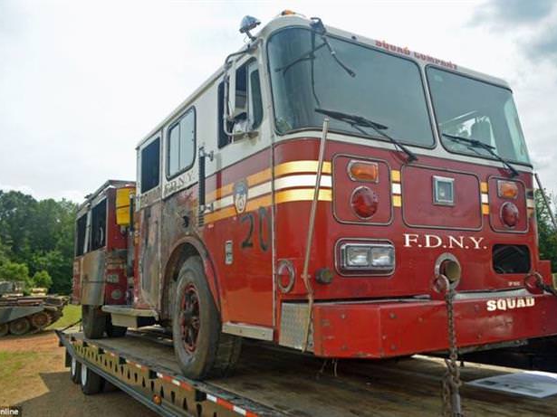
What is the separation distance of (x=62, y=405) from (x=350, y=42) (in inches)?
266

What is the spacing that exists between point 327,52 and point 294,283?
1.69 m

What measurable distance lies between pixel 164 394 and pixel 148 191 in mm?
2636

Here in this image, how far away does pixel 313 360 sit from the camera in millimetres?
5742

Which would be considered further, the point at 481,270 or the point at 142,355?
the point at 142,355

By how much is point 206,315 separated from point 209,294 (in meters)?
0.17

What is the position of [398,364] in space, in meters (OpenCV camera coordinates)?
(1.22, 1.59, 5.50)

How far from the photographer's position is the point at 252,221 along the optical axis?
3.97 metres

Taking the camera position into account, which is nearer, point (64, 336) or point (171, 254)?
point (171, 254)

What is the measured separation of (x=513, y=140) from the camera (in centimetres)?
476

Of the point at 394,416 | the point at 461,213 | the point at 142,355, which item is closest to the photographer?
the point at 394,416

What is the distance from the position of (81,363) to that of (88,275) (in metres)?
1.39

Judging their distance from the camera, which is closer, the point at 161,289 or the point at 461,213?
the point at 461,213

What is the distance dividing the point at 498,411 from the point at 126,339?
6102 millimetres

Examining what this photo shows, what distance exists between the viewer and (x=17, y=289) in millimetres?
21410

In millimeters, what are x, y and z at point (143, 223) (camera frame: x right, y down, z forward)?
(-1650, 188, 6636)

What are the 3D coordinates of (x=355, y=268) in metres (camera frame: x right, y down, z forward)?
(0.50, 0.39, 3.50)

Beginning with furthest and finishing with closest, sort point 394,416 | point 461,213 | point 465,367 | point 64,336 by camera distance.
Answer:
point 64,336
point 465,367
point 461,213
point 394,416

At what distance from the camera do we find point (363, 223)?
3596 millimetres

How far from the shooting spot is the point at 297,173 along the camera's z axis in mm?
3522

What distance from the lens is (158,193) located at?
624 centimetres

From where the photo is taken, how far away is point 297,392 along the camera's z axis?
4194 mm

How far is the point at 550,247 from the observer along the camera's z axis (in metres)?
12.8
